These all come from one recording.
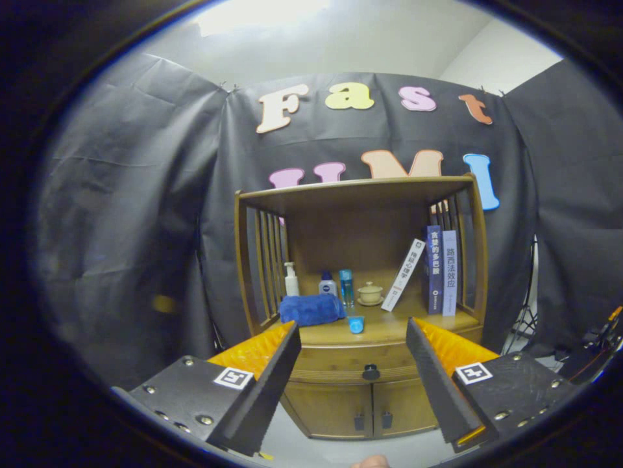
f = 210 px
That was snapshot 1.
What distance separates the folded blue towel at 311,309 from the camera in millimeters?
Its depth is about 523 mm.
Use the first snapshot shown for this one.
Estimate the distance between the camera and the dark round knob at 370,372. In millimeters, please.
The dark round knob at 370,372 sits about 349 mm away.
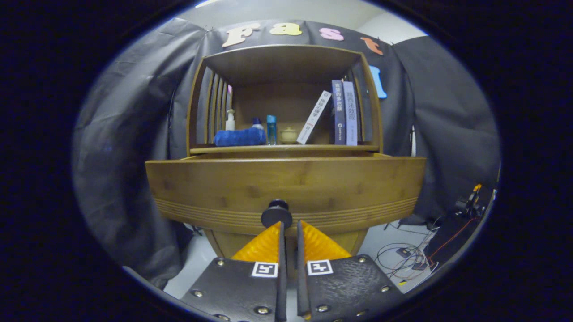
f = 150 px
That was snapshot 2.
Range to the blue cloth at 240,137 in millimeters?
433 mm.
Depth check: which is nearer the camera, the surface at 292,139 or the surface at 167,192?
The surface at 167,192 sits closer.
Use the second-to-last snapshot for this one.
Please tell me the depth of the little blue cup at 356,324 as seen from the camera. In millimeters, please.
Depth: 434 mm.
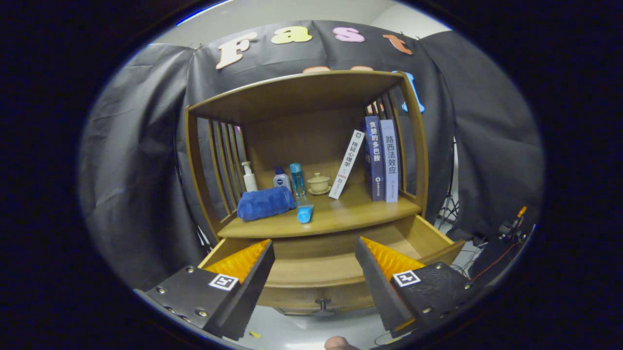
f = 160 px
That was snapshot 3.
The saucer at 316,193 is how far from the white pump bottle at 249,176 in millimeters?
Best guess: 261 mm.
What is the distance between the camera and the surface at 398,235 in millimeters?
Roughly 407 mm.
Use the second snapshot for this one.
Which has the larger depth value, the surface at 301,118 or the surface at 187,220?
The surface at 301,118 is further.
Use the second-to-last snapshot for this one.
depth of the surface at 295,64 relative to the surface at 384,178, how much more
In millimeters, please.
It's 298 mm farther away.
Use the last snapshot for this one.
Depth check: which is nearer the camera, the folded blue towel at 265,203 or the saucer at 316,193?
The folded blue towel, I think.
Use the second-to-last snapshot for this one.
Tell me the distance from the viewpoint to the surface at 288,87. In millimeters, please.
Its depth is about 641 mm.
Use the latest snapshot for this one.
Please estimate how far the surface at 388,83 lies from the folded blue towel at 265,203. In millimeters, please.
Somewhere around 519 mm.
